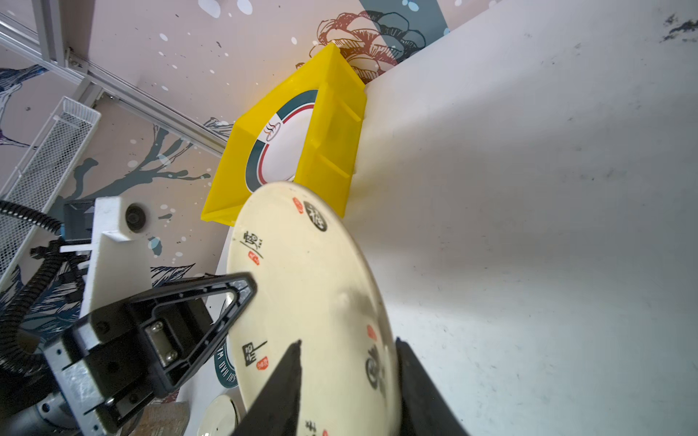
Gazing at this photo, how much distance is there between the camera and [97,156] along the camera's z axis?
1.793 ft

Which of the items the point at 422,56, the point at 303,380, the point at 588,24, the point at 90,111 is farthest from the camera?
the point at 90,111

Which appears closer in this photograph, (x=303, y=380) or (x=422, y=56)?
(x=303, y=380)

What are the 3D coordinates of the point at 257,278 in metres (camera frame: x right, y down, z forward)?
(-0.064, 0.043, 0.175)

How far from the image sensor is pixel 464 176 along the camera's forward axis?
0.848 feet

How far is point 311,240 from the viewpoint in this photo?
0.412 ft

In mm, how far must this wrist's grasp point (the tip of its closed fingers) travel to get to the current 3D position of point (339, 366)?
31

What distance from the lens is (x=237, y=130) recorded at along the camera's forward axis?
1.959ft

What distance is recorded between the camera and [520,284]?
19.6 cm

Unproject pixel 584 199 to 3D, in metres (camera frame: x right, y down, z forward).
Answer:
(0.180, -0.011, 0.186)

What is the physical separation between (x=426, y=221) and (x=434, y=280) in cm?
6.0

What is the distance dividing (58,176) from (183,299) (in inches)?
21.85

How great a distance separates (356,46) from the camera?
1.342 ft

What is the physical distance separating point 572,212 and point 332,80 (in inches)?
12.13

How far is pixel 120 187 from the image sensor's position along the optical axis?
0.570 metres

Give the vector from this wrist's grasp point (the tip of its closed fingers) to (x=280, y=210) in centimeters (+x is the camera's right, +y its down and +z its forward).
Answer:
(-3.7, -5.2, 4.4)

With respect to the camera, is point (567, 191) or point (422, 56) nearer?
point (567, 191)

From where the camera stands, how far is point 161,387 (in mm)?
160

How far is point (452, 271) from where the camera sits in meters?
0.234

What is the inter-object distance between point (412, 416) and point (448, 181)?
0.782 feet

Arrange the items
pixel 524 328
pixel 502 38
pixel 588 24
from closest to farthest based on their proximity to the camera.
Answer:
1. pixel 524 328
2. pixel 588 24
3. pixel 502 38

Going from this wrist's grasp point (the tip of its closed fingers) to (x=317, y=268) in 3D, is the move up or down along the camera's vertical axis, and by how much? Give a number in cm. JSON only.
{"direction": "up", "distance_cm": 2.4}

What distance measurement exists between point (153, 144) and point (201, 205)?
0.588ft

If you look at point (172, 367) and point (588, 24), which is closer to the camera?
point (172, 367)

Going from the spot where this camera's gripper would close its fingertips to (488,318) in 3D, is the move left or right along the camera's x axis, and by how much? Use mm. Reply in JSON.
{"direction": "right", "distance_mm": 117}

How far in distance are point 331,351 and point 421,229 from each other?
180 millimetres

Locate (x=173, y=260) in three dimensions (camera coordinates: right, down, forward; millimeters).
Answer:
(-448, 110, 628)
